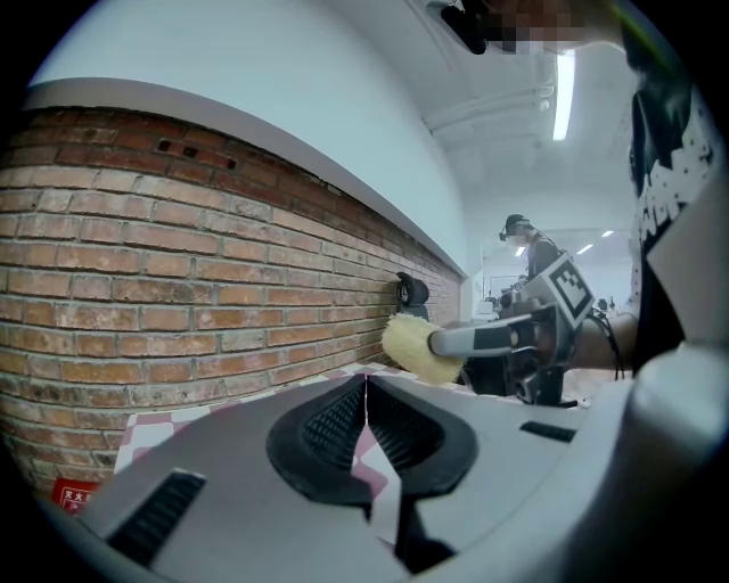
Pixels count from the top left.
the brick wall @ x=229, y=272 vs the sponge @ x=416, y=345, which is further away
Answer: That would be the brick wall.
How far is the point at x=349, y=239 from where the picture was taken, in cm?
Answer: Roughly 69.3 cm from the viewpoint.
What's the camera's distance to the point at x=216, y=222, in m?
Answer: Roughly 0.335 m.
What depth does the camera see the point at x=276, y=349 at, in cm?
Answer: I'd estimate 45.6 cm.
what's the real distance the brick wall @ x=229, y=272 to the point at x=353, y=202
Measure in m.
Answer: Estimated: 0.570 m.
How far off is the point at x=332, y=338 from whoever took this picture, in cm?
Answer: Looks like 61.8 cm.
